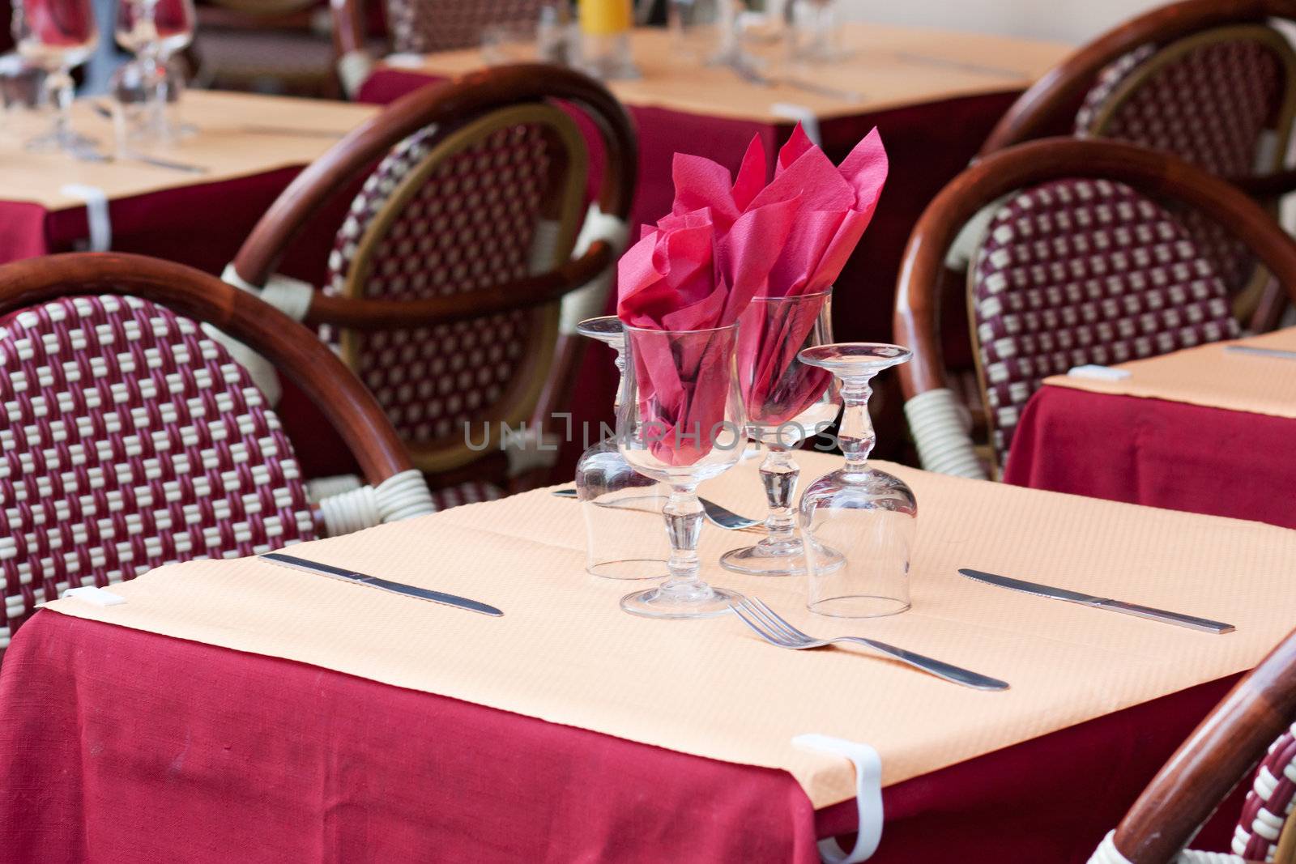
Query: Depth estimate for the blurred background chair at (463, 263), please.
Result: 2.728 m.
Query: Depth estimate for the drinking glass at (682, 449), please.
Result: 1.595 m.
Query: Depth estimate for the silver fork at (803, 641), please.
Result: 1.586 m.
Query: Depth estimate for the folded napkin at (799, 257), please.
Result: 1.686 m.
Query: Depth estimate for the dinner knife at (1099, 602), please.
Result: 1.653 m.
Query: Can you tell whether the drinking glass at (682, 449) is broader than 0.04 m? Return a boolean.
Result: True
